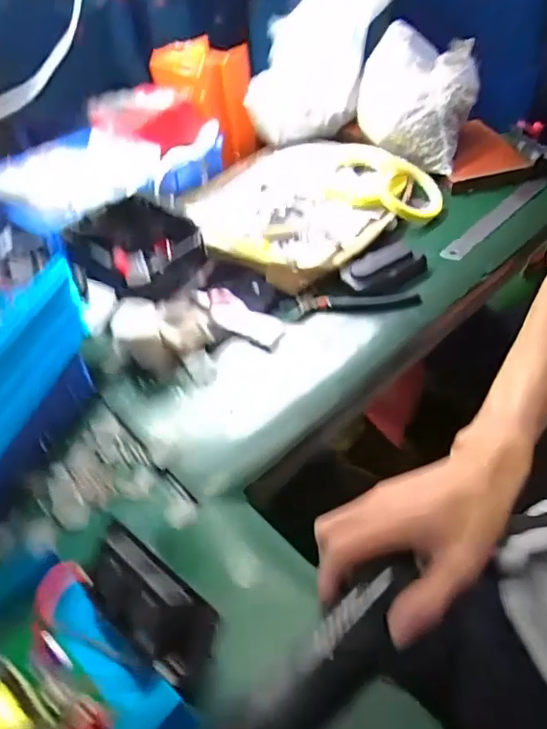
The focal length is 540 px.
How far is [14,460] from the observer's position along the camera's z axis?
476 mm

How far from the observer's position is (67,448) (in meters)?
0.492

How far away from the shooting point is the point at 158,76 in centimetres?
77.2

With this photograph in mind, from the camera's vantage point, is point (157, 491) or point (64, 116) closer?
point (157, 491)

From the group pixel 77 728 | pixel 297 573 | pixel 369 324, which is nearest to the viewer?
pixel 77 728

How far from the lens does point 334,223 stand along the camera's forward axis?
698mm

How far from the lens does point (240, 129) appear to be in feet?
2.776

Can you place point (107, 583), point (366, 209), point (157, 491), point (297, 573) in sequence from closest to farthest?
point (107, 583)
point (297, 573)
point (157, 491)
point (366, 209)

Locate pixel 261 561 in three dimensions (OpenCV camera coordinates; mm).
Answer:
(-9, 153, 415)

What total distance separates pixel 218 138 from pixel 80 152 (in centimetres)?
18.9

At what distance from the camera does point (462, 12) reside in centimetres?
126.8

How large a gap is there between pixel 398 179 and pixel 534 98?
117.2 cm

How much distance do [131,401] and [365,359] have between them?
23.7 centimetres

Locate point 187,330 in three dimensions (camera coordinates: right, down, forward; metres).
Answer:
(-0.092, -0.036, 0.571)

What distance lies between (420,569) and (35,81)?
0.730 metres

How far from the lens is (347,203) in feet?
2.336

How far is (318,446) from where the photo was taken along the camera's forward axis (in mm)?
531

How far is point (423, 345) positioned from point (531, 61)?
1.322 meters

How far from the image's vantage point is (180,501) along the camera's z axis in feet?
1.476

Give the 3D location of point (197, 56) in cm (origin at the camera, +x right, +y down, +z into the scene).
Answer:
(-10.9, -44.0, 76.4)

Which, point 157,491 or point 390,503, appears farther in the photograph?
point 157,491

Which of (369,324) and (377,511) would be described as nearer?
(377,511)

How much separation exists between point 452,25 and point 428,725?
1449mm
